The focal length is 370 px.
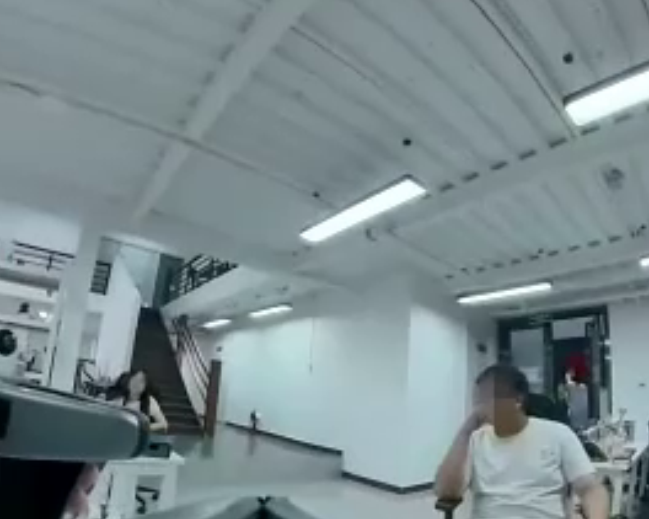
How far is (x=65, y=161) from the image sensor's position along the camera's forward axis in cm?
280.6

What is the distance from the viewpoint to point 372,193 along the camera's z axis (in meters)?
2.611

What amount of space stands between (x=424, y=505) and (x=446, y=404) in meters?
1.544

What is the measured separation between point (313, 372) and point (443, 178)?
3.583 m

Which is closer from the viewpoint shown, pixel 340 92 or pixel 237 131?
pixel 340 92

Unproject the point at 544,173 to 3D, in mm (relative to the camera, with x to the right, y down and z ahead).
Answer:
(1584, -647, 2544)

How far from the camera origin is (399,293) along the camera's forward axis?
15.665 ft

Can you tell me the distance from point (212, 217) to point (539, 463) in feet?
11.538

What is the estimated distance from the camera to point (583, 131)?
7.616 feet

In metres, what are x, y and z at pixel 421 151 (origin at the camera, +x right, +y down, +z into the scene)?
(0.726, -0.810, 2.765)

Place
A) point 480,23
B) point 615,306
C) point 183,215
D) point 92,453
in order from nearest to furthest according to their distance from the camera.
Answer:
point 92,453
point 480,23
point 183,215
point 615,306

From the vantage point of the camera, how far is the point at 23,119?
226.3 cm

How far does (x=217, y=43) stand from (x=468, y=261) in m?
3.828

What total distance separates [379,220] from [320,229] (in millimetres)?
817

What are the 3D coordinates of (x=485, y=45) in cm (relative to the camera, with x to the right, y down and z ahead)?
(87.7, -115.9, 186.3)

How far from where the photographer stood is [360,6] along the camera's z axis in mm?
1719

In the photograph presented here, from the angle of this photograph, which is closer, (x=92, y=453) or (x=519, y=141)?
(x=92, y=453)

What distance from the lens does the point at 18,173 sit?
2.883m

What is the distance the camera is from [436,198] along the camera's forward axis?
10.646 feet

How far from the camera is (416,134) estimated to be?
2596 millimetres

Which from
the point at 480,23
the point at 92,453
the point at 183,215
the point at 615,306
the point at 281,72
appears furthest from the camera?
the point at 615,306

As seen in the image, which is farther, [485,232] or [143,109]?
[485,232]

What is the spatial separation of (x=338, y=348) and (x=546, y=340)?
320.7cm
